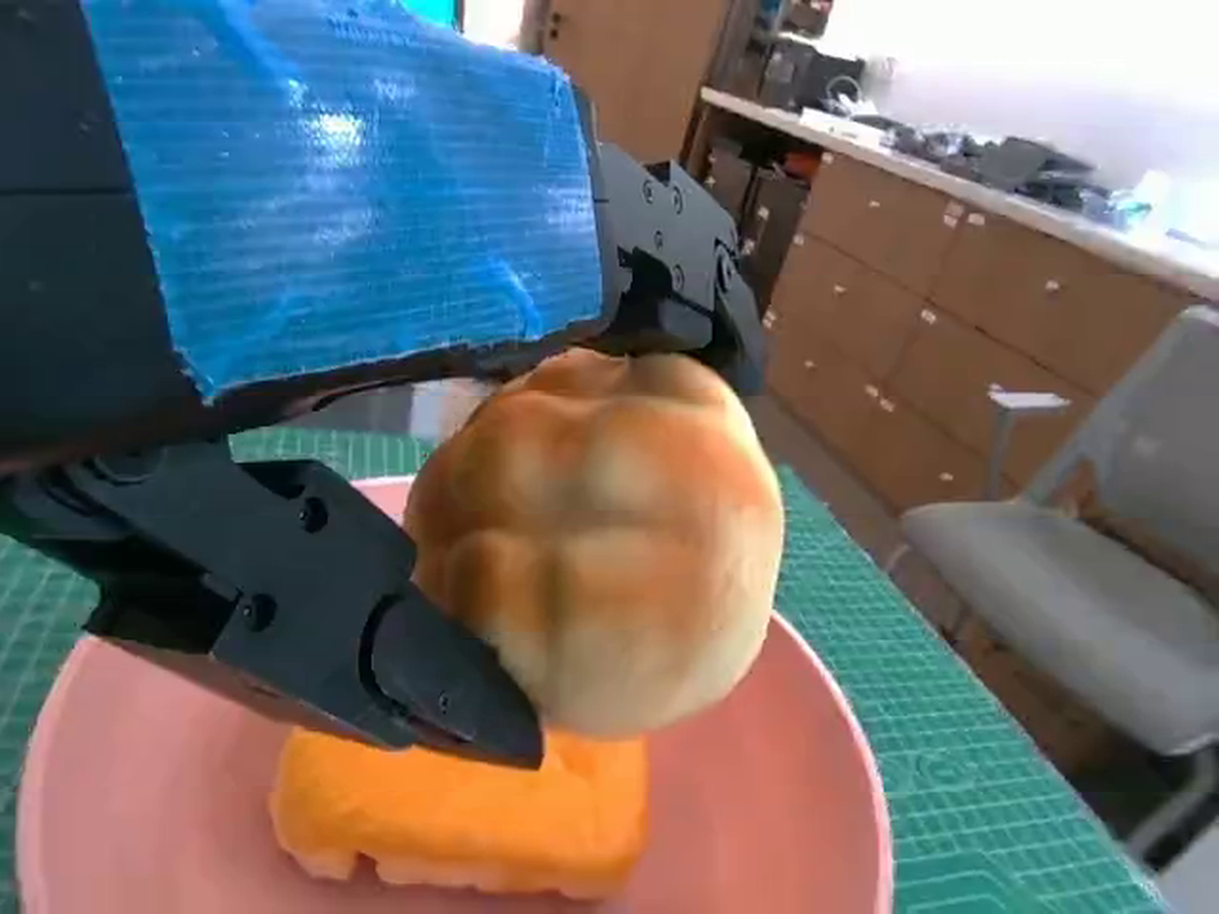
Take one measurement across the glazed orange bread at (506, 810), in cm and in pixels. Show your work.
Actual size ~ 10.1 cm
Edges: (273, 795), (643, 820)
Apparent size = sqrt((643 - 273)**2 + (820 - 795)**2) = 371 px
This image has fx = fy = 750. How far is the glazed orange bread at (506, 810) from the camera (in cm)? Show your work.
Depth = focal length * actual size / apparent size = 750 * 10.1 / 371 = 20.4 cm
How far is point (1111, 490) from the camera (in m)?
1.320
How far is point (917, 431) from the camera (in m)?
1.919
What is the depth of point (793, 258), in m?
2.352
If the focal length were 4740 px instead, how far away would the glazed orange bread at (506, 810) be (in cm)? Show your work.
Depth = focal length * actual size / apparent size = 4740 * 10.1 / 371 = 129.0 cm
